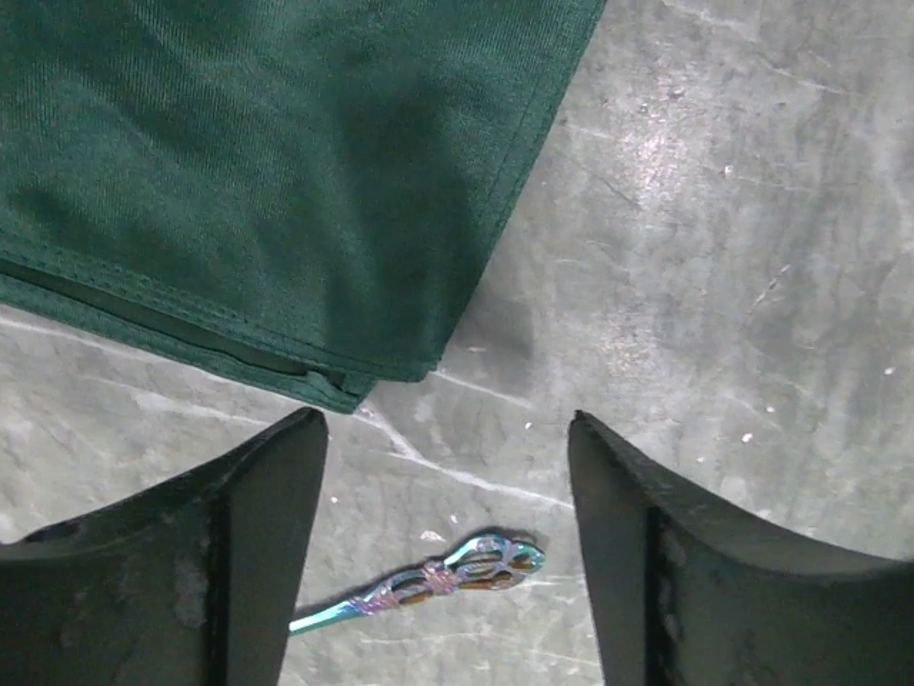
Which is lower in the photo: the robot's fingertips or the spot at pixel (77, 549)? the spot at pixel (77, 549)
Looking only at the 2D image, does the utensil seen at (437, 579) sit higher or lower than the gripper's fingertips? lower
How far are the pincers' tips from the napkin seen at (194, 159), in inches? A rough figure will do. 3 inches
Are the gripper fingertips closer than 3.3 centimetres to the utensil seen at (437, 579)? no
